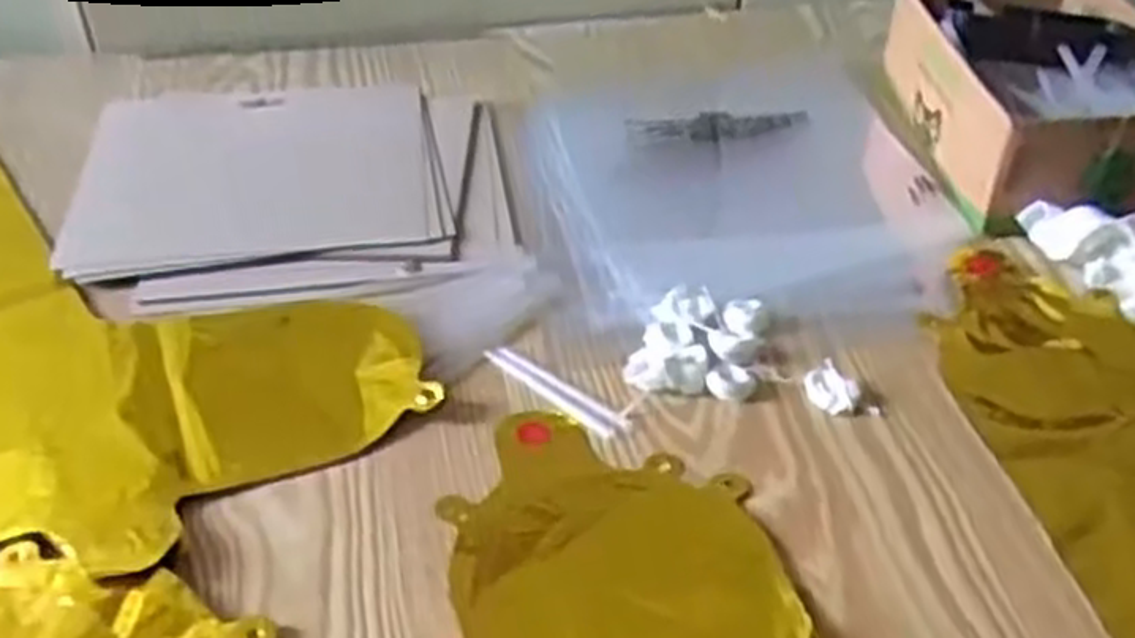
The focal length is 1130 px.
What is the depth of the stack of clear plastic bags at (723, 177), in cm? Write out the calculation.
Edge pixels: (545, 260), (947, 202)
Physical size: about 23.4 cm
Size in pixels = sqrt((947 - 545)^2 + (260 - 202)^2) = 406 px
Distance from the camera = focal length * physical size / size in pixels = 1130 * 23.4 / 406 = 65.1 cm
